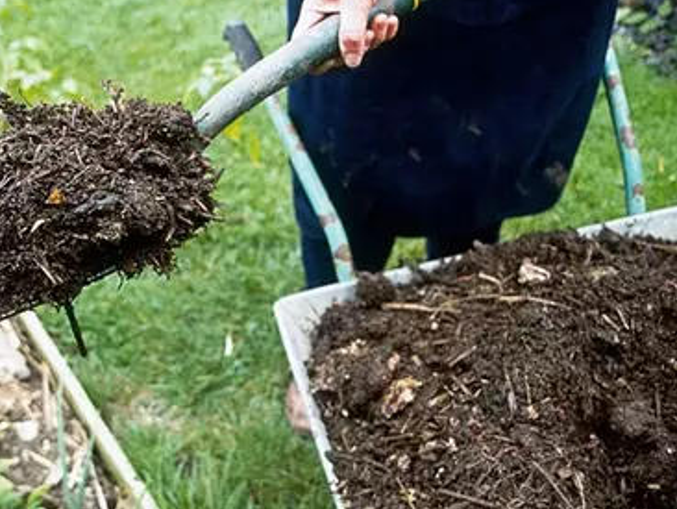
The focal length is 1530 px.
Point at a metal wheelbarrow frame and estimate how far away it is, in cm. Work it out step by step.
Pixel: (332, 213)
Edges: (280, 139), (639, 154)
Span in the image = √((639 − 280)² + (154 − 139)²) = 359 px
Actual span ≈ 47.3 cm
Distance from the camera = focal length × actual span ÷ span in the image = 1530 × 47.3 ÷ 359 = 201.6 cm
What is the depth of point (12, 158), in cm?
157.9
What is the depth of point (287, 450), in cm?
249.1
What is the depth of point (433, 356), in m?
1.820
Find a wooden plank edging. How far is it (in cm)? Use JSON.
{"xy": [104, 437], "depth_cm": 235.6}
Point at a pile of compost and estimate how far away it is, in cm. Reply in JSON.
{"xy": [54, 206], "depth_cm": 154.3}
